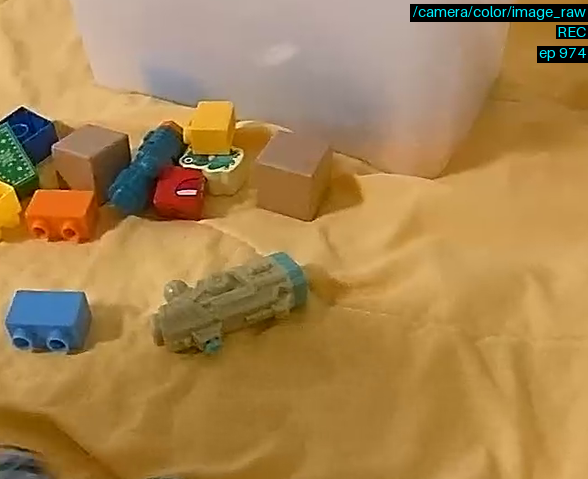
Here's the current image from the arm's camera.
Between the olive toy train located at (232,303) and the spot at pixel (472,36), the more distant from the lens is the spot at pixel (472,36).
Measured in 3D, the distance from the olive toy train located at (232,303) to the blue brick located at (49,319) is 2.9 inches.
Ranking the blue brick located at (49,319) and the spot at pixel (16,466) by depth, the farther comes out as the blue brick located at (49,319).
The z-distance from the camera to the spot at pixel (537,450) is 8.9 inches.
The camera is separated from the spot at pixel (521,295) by 11.1 inches.
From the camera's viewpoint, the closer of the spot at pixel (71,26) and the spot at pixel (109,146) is the spot at pixel (109,146).
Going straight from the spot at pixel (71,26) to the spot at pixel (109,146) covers 8.3 inches.
